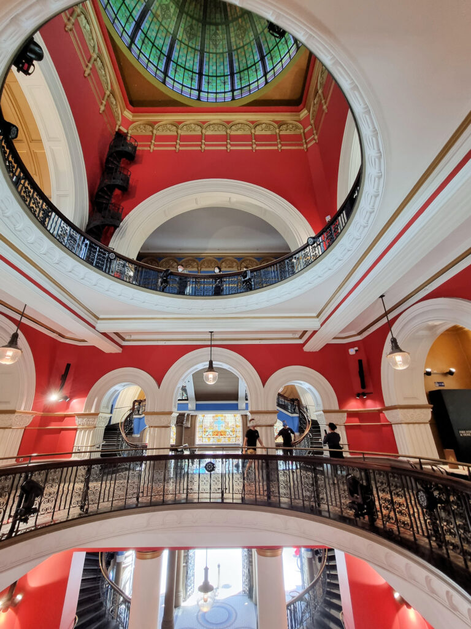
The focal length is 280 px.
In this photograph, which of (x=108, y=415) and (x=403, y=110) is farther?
(x=108, y=415)

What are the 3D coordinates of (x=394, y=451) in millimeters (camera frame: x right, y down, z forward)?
(3762, 3240, 6586)

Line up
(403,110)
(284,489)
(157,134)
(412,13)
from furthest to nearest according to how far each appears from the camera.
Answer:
(157,134) → (284,489) → (403,110) → (412,13)

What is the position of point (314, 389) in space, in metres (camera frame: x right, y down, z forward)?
(2.32, 2.20, 8.15)

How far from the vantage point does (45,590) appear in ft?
20.5

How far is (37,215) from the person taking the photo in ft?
15.8

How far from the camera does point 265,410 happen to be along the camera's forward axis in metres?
7.86

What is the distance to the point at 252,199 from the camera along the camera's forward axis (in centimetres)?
926

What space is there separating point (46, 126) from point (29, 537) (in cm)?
878

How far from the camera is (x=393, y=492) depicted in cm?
412

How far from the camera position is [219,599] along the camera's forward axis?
12484 millimetres

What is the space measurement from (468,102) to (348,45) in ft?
3.76

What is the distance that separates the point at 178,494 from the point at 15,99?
1050 centimetres

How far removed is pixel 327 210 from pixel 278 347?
4330mm

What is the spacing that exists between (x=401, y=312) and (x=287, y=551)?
15.1 meters

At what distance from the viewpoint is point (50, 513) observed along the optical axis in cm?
501

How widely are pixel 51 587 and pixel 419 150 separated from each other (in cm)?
1044

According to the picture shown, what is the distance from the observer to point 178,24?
35.5ft

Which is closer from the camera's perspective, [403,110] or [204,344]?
[403,110]

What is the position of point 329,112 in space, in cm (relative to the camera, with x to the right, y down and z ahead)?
(282, -608, 841)

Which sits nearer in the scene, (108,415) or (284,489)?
(284,489)

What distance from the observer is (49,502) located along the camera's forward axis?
5098 mm

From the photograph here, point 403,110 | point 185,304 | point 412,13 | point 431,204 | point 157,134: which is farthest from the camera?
point 157,134
